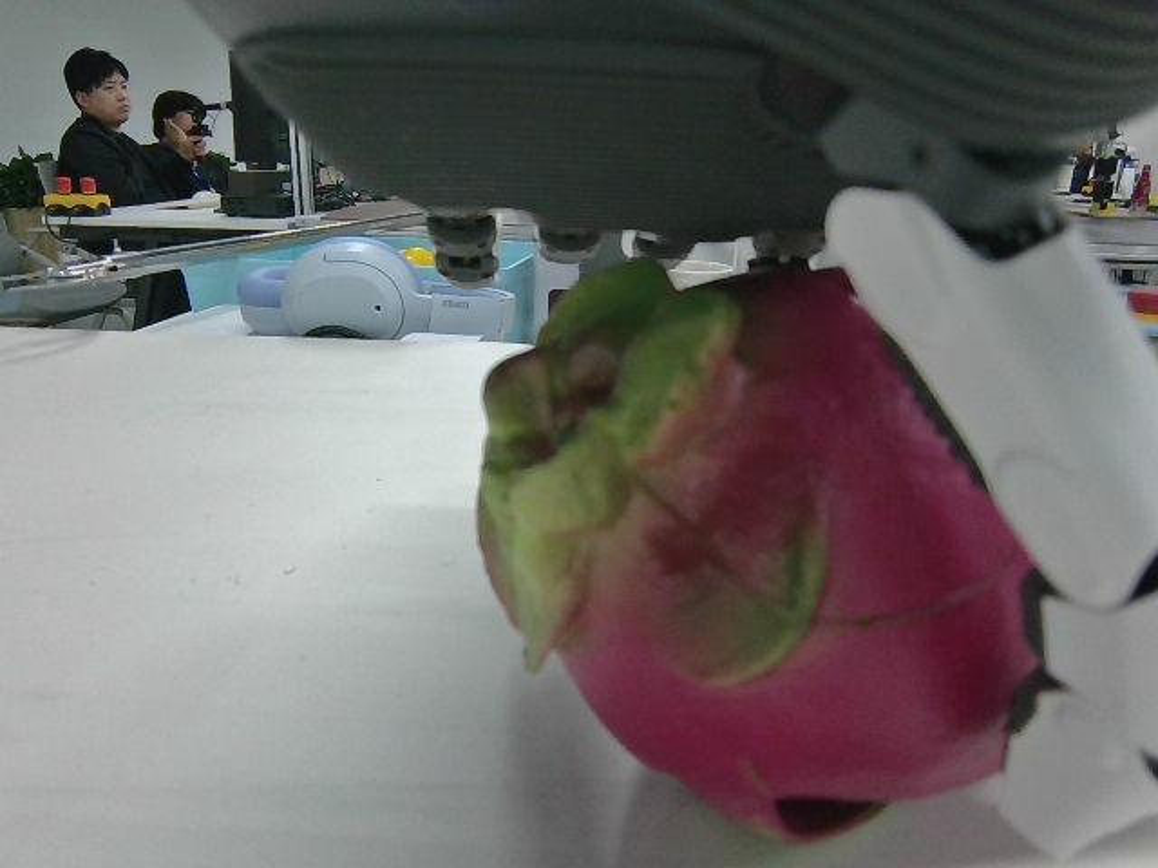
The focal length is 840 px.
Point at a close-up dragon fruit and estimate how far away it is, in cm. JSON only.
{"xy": [737, 523], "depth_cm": 10.9}
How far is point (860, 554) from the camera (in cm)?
10.7
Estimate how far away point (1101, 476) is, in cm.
7.2
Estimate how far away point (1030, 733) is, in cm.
9.8
